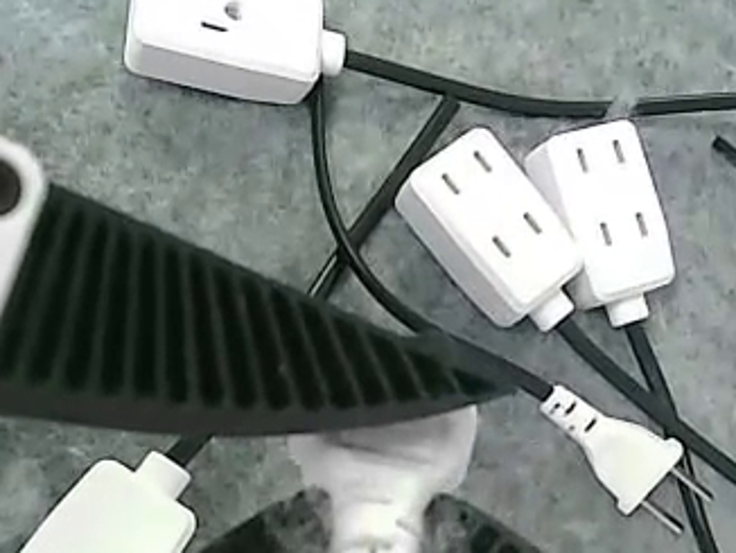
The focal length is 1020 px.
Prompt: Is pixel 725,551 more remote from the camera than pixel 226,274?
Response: yes

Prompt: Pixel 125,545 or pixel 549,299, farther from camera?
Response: pixel 549,299

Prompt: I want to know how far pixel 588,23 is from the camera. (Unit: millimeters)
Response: 325

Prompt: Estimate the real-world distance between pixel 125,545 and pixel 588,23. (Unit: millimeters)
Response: 210

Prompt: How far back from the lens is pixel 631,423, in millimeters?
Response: 279

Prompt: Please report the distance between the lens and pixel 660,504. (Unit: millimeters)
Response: 281

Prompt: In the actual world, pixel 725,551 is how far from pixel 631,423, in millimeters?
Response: 48

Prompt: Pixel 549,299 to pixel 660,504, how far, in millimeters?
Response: 67

